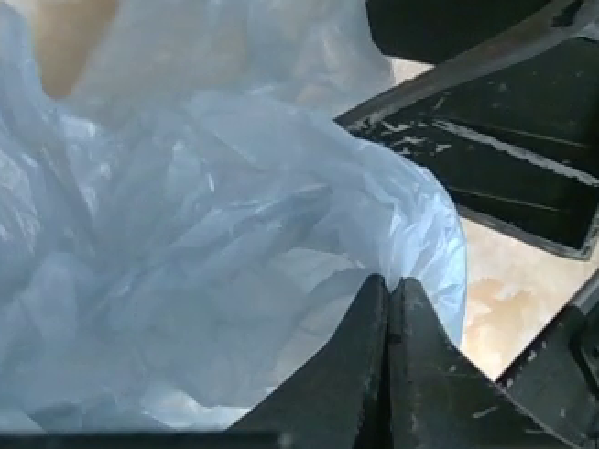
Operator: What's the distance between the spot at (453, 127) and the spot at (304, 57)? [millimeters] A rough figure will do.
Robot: about 161 millimetres
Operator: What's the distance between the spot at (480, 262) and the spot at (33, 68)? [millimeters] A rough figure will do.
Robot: about 246 millimetres
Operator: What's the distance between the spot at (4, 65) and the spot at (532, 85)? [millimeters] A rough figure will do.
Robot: about 194 millimetres
